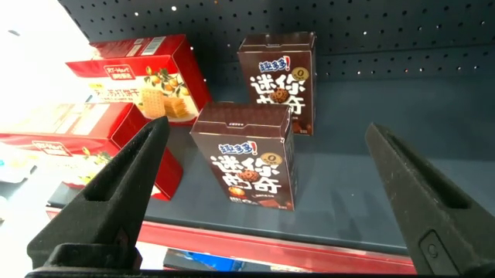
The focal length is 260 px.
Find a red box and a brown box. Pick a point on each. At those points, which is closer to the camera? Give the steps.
Red box: at (141, 72), depth ≈ 37.0 cm
Brown box: at (241, 132), depth ≈ 22.4 cm
Depths: 22.4 < 37.0
Answer: brown box
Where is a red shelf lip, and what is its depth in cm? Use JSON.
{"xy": [317, 258], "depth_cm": 30.0}
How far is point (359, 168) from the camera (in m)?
0.349
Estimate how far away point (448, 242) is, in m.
0.071
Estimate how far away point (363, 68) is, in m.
0.438
